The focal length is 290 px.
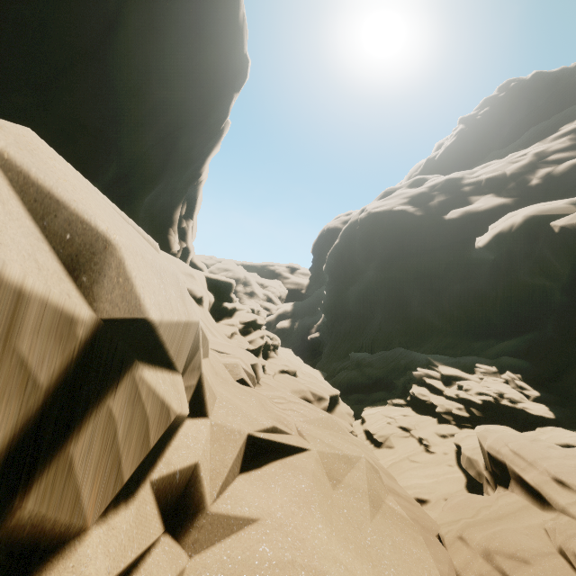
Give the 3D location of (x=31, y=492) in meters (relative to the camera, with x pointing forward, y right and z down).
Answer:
(0.74, -0.66, 0.52)

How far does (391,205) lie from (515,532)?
41533 millimetres

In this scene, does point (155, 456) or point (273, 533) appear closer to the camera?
point (155, 456)

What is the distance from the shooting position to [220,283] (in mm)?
11938

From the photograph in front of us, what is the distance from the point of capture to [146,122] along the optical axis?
15859 mm

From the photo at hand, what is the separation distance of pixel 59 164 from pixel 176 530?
1984 mm

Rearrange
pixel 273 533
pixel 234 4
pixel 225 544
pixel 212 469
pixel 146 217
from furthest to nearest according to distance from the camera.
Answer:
pixel 146 217
pixel 234 4
pixel 212 469
pixel 273 533
pixel 225 544

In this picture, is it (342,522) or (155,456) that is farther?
(342,522)

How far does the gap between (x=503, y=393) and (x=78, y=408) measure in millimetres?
21517

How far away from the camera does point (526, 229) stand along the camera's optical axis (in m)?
21.5

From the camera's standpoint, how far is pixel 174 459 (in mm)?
1734

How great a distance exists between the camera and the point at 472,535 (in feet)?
26.0

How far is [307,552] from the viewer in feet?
6.25

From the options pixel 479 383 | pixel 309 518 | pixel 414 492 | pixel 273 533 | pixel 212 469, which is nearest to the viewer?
pixel 273 533

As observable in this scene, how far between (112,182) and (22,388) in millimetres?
19455

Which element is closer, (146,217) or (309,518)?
(309,518)

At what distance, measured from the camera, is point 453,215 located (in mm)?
33969

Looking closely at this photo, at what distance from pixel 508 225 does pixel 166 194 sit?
88.0ft

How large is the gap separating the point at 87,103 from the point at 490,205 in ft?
121

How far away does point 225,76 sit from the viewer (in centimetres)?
1689

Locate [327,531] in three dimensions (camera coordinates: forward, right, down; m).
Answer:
(2.22, 0.30, 1.88)

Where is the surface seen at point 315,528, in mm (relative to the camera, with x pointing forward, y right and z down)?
(2170, 207, 1814)

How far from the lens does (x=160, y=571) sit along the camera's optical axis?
141 cm
